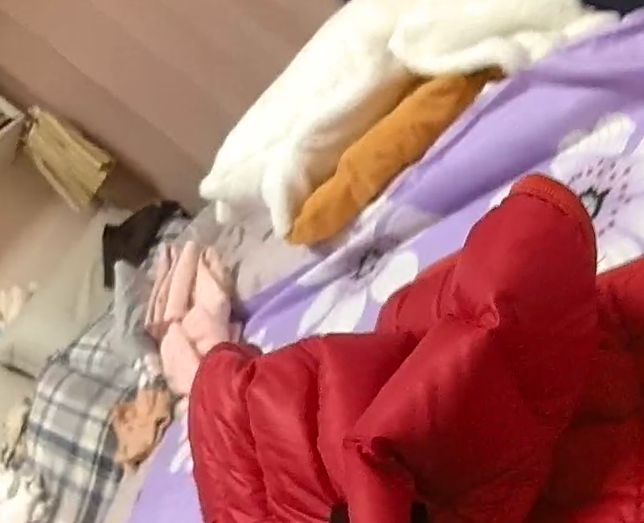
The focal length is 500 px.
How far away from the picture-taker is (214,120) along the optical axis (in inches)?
59.94

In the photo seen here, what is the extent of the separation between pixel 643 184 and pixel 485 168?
177mm

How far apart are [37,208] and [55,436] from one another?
1.044 m

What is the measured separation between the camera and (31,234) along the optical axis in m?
1.608

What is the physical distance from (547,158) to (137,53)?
1380 millimetres

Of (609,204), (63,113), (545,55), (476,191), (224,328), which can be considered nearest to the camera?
(609,204)

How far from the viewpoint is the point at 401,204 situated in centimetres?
52.3

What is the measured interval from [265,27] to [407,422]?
136.4cm

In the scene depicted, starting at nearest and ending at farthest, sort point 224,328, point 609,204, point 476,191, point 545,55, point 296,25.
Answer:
point 609,204 < point 545,55 < point 476,191 < point 224,328 < point 296,25

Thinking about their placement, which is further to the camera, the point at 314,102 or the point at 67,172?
the point at 67,172

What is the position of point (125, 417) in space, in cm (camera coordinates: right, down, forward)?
(-43.5, 31.3, 98.6)

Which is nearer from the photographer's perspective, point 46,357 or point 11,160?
point 46,357

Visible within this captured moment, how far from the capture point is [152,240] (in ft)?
4.976

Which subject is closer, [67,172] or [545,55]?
[545,55]

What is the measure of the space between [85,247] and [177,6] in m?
0.817

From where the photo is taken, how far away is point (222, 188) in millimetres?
677

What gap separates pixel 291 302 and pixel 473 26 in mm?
438

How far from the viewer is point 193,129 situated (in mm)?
1563

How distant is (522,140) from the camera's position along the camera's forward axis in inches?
16.87

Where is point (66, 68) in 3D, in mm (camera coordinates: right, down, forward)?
(-874, -718, 1480)

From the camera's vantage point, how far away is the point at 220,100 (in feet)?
4.800

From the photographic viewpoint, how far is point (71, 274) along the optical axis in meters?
1.459

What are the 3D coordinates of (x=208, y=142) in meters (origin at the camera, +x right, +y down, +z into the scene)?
(-0.369, -0.401, 1.580)
